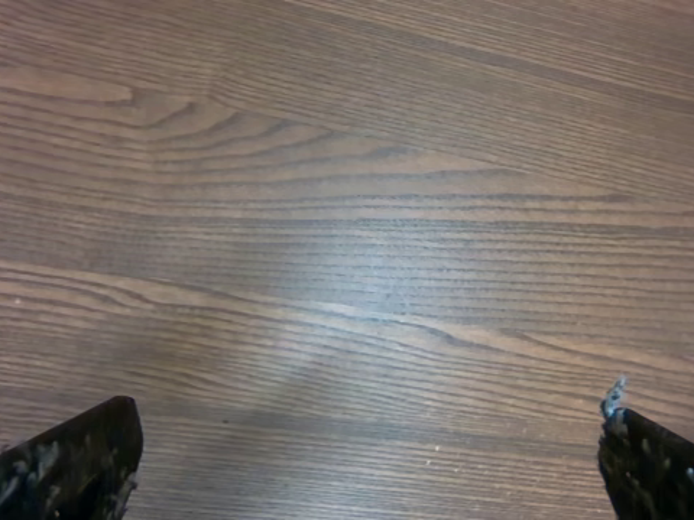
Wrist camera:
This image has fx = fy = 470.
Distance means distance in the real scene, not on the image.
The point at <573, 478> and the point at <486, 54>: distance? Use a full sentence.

The direct distance between the point at <573, 478> and the point at <486, 54> works out to 12.6 inches.

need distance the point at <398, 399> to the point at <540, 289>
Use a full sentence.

Going straight from the point at <398, 399> to the point at <540, 289> covers 5.2 inches.

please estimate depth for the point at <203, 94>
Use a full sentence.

Measured from the camera, the point at <203, 94> is 12.7 inches away.

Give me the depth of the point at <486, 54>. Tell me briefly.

The depth of the point at <486, 54> is 14.1 inches.

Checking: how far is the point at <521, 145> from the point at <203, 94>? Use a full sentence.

The distance of the point at <521, 145> from the point at <203, 94> is about 9.1 inches.

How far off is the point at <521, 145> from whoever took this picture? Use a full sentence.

The distance between the lens and the point at <521, 145> is 13.8 inches.

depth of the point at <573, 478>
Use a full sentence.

From where the picture was taken, the point at <573, 478> is about 12.5 inches away.

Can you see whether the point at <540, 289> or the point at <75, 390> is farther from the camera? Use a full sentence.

As for the point at <540, 289> and the point at <75, 390>, the farther away is the point at <540, 289>.

